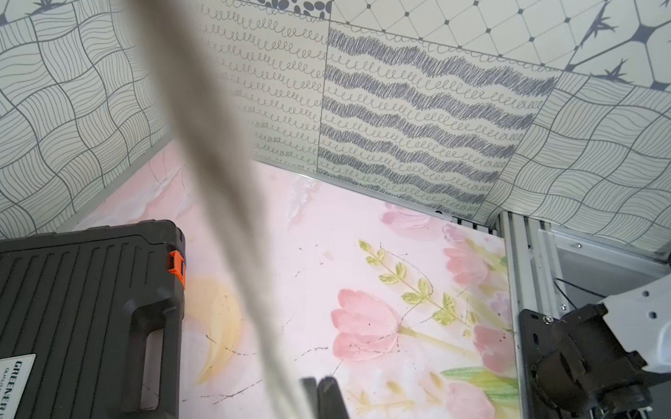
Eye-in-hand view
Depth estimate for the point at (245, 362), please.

40cm

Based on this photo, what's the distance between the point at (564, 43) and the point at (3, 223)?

83cm

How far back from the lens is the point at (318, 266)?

52cm

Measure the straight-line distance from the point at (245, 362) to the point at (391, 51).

49cm

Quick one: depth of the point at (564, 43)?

46cm

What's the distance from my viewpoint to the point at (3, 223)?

43cm

